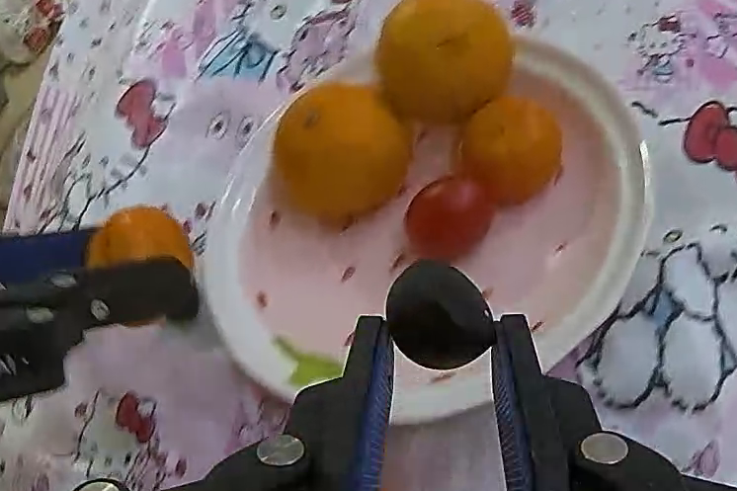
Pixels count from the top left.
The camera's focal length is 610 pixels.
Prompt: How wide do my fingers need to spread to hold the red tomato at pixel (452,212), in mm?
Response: about 38 millimeters

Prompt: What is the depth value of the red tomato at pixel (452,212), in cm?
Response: about 24.5 centimeters

